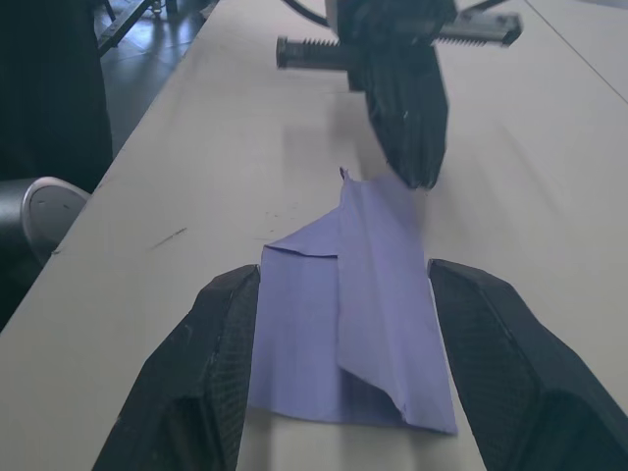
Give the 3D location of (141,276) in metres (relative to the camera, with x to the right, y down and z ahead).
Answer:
(-0.067, 0.017, 0.149)

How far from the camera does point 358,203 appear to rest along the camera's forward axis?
0.188m

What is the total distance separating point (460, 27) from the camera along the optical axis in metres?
0.176

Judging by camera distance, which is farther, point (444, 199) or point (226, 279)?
point (444, 199)

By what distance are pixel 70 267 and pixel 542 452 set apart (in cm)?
15.7

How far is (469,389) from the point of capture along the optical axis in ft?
0.250

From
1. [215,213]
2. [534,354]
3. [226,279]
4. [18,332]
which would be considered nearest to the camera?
[534,354]

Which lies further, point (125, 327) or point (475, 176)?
point (475, 176)

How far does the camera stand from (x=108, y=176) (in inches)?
7.10

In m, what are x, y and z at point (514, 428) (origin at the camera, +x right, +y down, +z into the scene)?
(0.033, 0.032, 0.062)

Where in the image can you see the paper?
[364, 295]

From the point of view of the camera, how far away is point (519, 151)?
0.248 m

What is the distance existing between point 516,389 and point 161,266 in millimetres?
133

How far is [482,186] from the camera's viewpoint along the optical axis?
21.7 cm

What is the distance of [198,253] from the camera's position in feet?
0.532

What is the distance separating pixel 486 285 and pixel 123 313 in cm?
12.2

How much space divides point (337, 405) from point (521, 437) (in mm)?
77

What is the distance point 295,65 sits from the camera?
18.3 cm
